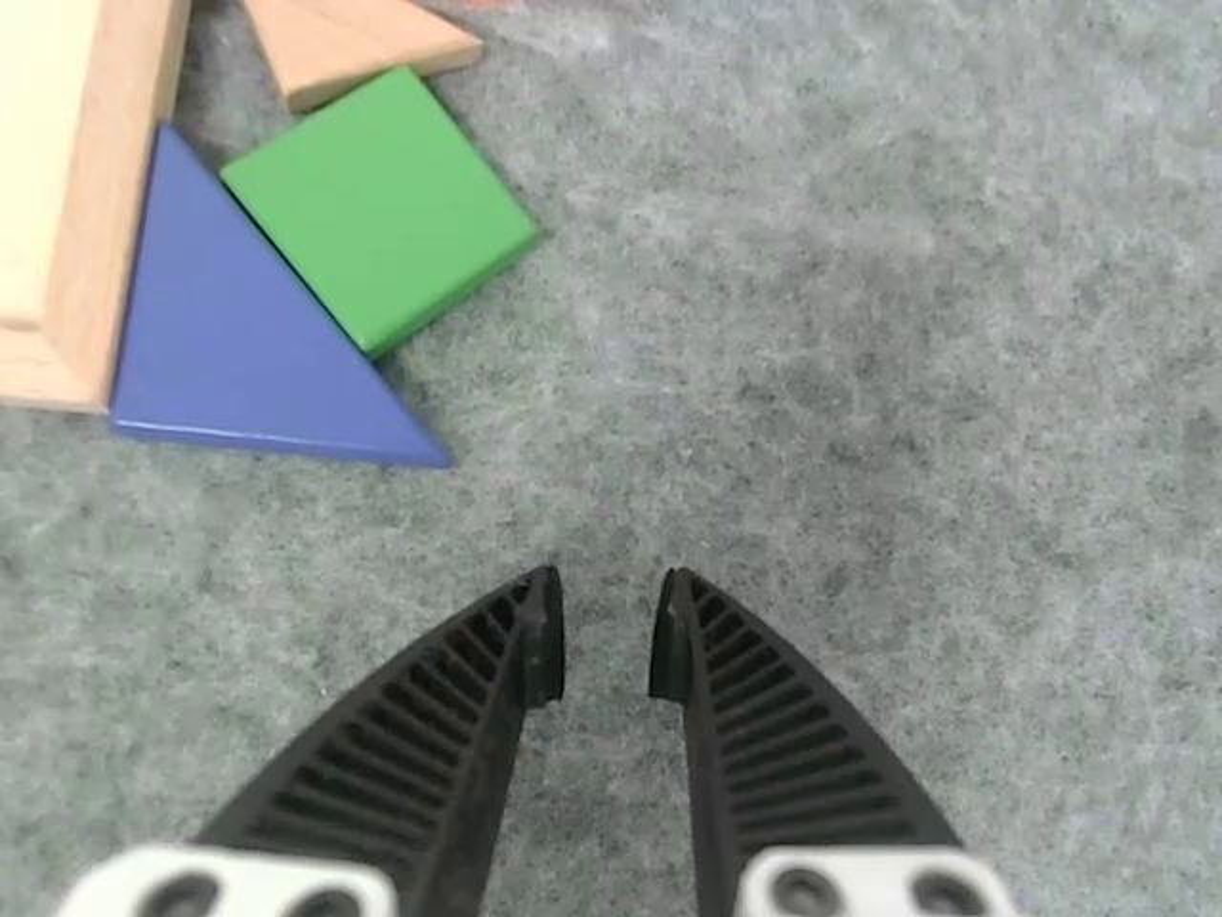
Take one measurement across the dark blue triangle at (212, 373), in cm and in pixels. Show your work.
Actual span ≈ 3.2 cm
Endpoints: (139, 436), (310, 291)
Apparent span = √((310 − 139)² + (436 − 291)²) = 224 px
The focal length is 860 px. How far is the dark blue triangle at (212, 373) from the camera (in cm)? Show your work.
Distance from the camera = focal length × actual span ÷ apparent span = 860 × 3.2 ÷ 224 = 12.3 cm
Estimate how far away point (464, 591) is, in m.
0.14
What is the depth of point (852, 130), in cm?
16.9
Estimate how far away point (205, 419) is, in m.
0.12
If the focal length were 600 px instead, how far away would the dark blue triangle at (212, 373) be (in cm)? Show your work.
Distance from the camera = focal length × actual span ÷ apparent span = 600 × 3.2 ÷ 224 = 8.6 cm
